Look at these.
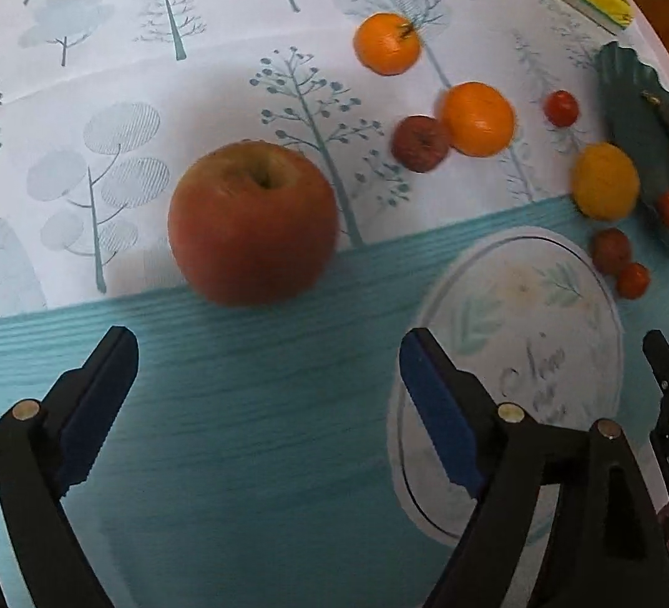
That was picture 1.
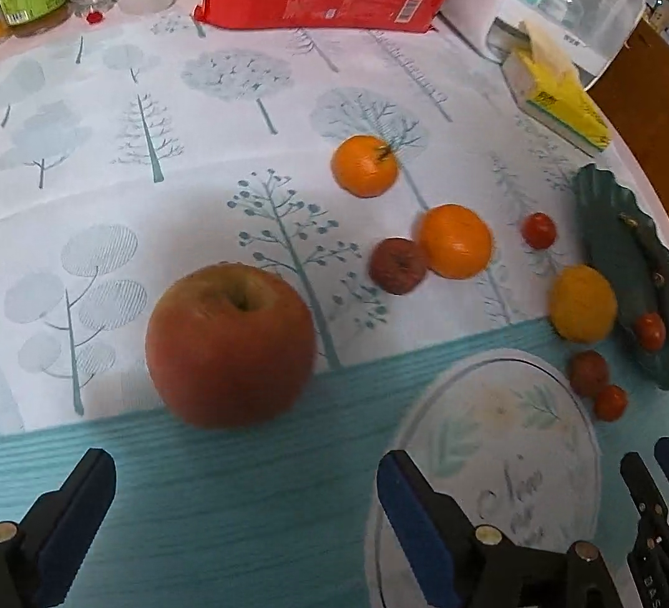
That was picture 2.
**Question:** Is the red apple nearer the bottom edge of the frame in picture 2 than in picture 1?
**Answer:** yes

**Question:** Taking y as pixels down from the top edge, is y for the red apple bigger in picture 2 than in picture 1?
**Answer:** yes

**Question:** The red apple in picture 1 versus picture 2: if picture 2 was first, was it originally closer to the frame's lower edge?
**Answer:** yes

